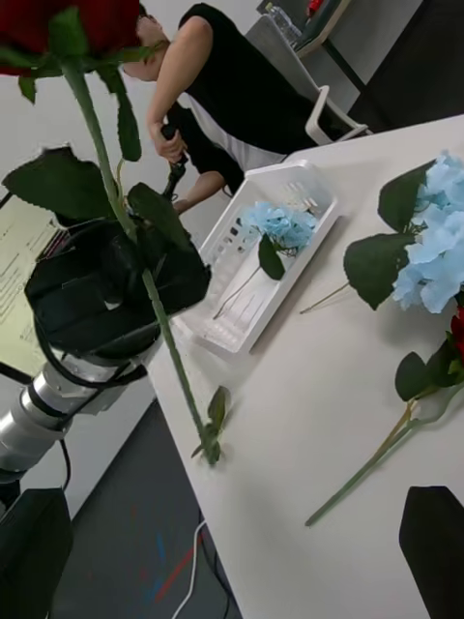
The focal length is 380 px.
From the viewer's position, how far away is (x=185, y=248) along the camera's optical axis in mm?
271

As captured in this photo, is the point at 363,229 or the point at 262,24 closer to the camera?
the point at 363,229

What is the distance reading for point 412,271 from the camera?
0.35 m

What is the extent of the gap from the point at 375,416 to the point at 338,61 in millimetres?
1691

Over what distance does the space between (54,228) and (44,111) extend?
66.0 cm

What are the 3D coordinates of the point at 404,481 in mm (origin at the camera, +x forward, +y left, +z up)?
(368, -173, -166)

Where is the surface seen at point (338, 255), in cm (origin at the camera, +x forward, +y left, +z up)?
(64.0, -18.8, 9.3)

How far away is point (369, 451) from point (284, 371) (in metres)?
0.20

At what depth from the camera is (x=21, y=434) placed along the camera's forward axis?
1.416ft

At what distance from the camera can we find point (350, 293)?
56.9cm

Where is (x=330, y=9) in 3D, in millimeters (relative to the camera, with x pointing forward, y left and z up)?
(1599, -438, 1285)

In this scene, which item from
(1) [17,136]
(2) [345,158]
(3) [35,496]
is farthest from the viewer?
(1) [17,136]

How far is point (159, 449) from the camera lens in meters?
2.37

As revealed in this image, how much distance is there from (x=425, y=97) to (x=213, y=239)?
197.7cm

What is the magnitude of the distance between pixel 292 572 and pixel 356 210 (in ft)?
1.80

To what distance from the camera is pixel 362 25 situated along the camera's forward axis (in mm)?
2559

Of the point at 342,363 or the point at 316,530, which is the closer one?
the point at 316,530

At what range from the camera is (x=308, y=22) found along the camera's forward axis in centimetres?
174.4

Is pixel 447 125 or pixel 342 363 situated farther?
pixel 447 125

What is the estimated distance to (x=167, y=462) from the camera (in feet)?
7.31

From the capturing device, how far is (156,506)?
2.08 metres

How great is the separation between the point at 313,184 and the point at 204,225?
1955mm

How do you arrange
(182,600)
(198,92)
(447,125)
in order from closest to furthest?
1. (447,125)
2. (198,92)
3. (182,600)
